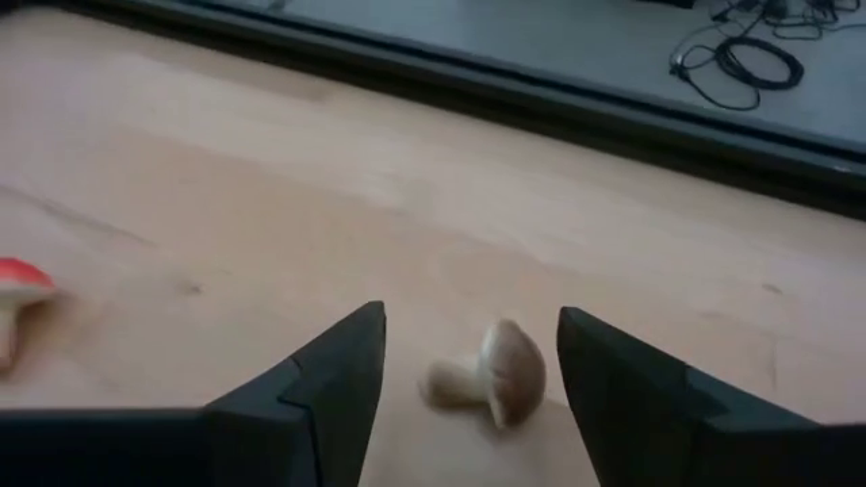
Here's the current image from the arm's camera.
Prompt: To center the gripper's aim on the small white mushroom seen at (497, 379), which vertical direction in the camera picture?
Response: From the wrist cam's viewpoint, getting the tool on the small white mushroom seen at (497, 379) means going down.

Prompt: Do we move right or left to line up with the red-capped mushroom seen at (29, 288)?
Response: From the hand's current position, the red-capped mushroom seen at (29, 288) is to the left.

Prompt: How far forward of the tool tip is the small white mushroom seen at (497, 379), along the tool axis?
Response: Moving straight along its axis, the tool tip reaches the level of the small white mushroom seen at (497, 379) after 1.0 centimetres.

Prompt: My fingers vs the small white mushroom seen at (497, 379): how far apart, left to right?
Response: The left/right gap between the gripper fingers and the small white mushroom seen at (497, 379) measures 0.7 centimetres right.

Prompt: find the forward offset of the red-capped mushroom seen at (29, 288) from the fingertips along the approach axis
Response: The gripper's remaining advance to be level with the red-capped mushroom seen at (29, 288) is 3.4 centimetres.

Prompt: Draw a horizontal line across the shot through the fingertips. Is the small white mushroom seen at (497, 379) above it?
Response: No.

